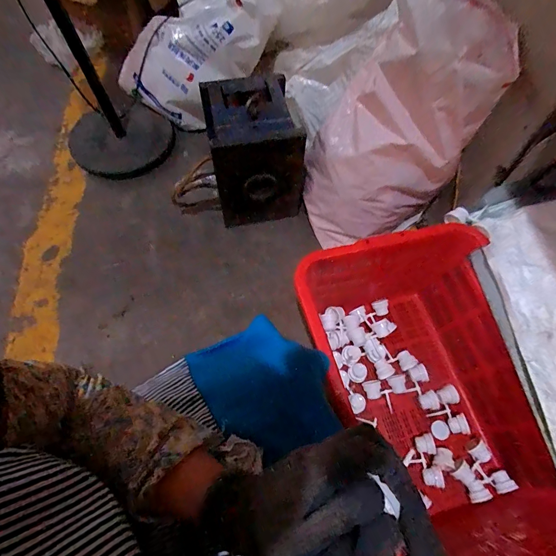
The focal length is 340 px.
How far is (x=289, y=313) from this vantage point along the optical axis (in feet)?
3.404

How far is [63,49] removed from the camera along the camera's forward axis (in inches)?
45.79

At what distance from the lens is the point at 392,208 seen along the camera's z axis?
90.0 centimetres

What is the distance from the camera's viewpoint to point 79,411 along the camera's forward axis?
29.7cm

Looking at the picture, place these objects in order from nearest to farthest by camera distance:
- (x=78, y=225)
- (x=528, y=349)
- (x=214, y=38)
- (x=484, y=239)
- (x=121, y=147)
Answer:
1. (x=528, y=349)
2. (x=484, y=239)
3. (x=214, y=38)
4. (x=78, y=225)
5. (x=121, y=147)

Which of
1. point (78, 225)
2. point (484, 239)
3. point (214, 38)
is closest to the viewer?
point (484, 239)

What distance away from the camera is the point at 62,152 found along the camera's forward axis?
1146 millimetres

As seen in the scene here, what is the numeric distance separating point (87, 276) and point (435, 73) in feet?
3.249

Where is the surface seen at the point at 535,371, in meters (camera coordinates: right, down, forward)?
(0.497, 0.181, 0.651)

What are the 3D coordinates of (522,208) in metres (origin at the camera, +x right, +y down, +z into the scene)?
(0.549, -0.156, 0.758)

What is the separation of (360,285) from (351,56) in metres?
0.670

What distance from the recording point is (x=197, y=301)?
100.8 cm

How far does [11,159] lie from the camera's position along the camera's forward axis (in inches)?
44.96

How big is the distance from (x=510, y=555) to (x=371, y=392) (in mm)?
375

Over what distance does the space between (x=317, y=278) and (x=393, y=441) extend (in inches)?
17.11

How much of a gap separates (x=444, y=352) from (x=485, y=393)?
128mm

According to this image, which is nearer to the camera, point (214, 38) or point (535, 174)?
point (535, 174)

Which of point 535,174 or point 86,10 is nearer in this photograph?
point 535,174

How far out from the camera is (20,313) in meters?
0.918

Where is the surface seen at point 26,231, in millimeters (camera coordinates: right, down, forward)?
(-770, -143, 1032)

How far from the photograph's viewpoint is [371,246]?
750mm

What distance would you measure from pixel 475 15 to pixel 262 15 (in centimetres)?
53.8

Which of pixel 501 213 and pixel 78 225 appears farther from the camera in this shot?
pixel 78 225
